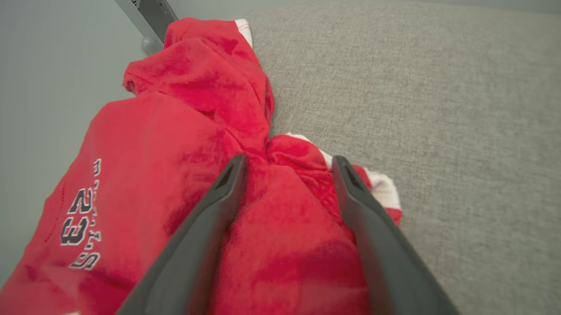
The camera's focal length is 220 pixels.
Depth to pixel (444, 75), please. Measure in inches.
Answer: Approx. 4.6 in
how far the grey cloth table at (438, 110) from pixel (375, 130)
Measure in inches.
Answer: Approx. 1.3 in
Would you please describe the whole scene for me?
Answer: A crumpled piece of red fabric with dark printed lettering and some white edging lies on a grey, textured surface. Two dark, blurry gripper fingers reach in from the bottom of the view over the fabric. A plain, pale grey area is visible on the left, with a dark object at the top left.
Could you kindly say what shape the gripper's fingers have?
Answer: Long and narrow, tapering towards the tips
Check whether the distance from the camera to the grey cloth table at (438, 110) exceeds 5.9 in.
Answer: No
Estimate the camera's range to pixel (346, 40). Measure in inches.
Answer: Approx. 6.0 in
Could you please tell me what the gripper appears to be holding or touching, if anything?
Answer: Apparently the red fabric
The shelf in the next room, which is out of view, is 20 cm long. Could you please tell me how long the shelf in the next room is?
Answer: 20 cm
